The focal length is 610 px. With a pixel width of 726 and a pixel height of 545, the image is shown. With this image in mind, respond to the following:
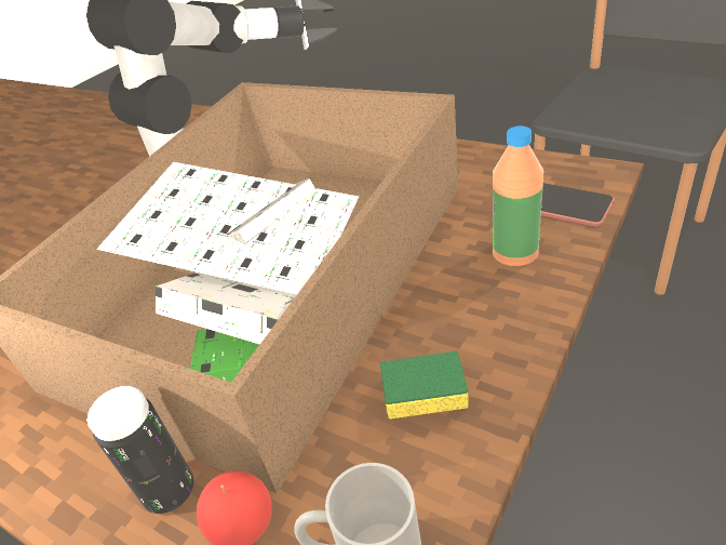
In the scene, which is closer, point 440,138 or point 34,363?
point 34,363

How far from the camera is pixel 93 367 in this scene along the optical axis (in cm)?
65.2

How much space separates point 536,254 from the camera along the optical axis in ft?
2.872

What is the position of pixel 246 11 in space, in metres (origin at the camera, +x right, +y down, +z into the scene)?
(-0.247, -0.553, 1.275)

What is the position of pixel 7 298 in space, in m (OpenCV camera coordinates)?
(-0.445, 0.033, 0.737)

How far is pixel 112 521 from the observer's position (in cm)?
65.0

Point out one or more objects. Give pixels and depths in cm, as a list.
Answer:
- sponge (424, 385): 69.3 cm
- mug (366, 509): 58.6 cm
- jar (140, 449): 57.6 cm

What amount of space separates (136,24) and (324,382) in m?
0.637

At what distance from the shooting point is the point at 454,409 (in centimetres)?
70.0

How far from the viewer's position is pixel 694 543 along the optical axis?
1.255m

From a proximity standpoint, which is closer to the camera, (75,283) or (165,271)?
(75,283)

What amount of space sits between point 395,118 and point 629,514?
0.974m

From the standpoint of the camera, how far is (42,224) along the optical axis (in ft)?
3.756

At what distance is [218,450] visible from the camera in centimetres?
64.5

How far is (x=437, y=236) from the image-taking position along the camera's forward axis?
3.114 feet

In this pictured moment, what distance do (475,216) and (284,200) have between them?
0.316 m

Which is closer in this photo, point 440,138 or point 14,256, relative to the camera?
point 440,138

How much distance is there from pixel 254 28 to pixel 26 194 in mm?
596
